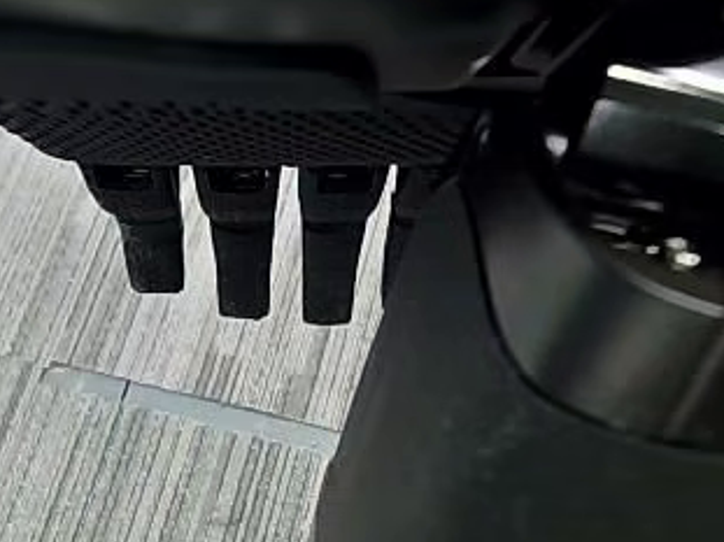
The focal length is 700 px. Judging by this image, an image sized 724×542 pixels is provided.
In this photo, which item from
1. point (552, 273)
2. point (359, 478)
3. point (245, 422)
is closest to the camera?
point (552, 273)

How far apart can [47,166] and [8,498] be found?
30.4 cm

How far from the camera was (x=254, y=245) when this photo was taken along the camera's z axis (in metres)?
0.152

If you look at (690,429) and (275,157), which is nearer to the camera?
(690,429)

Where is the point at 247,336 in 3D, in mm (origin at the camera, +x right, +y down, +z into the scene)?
(-96, 55, 583)

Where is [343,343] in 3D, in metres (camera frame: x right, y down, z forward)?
(-0.016, 0.059, 0.580)

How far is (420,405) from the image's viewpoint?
0.068 metres

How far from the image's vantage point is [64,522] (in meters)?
0.529

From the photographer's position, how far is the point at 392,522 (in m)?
0.073

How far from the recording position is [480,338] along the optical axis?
6.1cm

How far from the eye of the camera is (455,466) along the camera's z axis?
0.065 meters

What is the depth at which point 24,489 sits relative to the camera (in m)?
0.538

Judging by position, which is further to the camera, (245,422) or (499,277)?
(245,422)

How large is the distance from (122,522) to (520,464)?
539mm

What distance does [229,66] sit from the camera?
0.203ft

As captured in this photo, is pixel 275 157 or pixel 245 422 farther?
pixel 245 422

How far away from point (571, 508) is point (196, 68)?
0.050 metres

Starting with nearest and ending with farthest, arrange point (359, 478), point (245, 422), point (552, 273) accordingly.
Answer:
point (552, 273)
point (359, 478)
point (245, 422)

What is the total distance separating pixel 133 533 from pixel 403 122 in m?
0.530

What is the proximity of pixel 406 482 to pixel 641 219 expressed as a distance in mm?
33

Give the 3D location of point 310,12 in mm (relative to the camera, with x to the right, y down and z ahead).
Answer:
(-4, -21, 57)

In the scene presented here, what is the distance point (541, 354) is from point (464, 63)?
1.02 inches

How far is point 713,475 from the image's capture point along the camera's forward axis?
0.193ft
